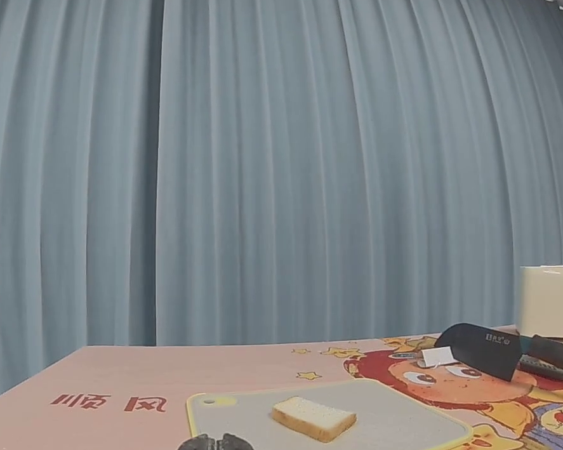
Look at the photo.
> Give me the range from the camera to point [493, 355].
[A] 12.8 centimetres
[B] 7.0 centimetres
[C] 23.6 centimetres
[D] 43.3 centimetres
D
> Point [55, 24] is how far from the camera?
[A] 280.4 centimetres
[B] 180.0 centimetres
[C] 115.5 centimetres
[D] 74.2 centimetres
C
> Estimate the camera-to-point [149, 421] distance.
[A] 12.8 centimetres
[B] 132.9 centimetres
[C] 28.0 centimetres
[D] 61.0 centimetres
C
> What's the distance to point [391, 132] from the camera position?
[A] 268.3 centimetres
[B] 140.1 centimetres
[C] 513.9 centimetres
B
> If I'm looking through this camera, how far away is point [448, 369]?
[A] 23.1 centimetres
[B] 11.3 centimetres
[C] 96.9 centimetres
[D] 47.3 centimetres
D
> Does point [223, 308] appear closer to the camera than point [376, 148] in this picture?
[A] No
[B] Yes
B
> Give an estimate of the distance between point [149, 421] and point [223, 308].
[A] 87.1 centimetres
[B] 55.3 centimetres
A
